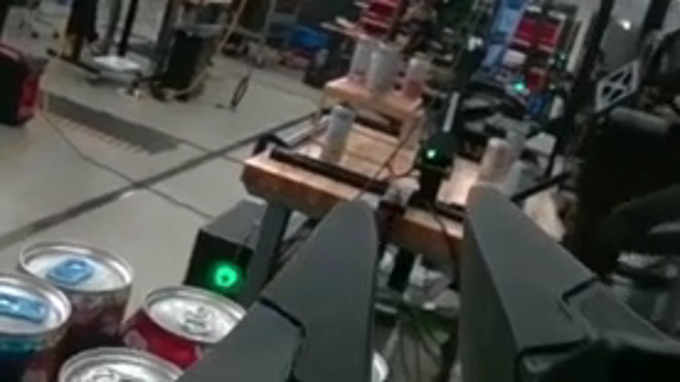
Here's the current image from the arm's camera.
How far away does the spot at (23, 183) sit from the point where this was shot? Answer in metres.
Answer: About 3.646 m from the camera.
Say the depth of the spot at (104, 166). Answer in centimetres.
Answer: About 420.9 cm from the camera.
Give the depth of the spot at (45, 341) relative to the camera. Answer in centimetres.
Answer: I'd estimate 30.7 cm.
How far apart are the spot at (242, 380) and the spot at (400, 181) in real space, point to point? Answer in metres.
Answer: Close to 1.882 m.
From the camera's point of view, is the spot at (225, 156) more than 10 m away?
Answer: nope
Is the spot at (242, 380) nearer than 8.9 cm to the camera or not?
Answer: yep
